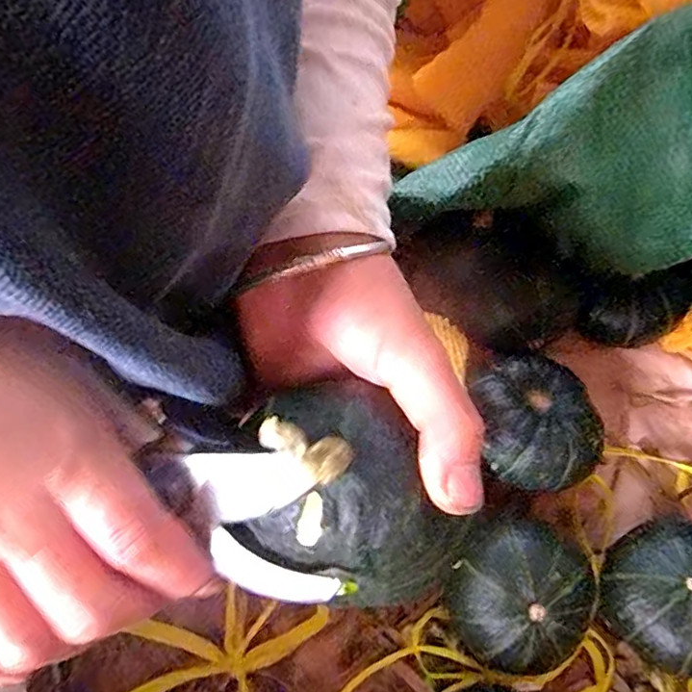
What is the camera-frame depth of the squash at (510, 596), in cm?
36.3
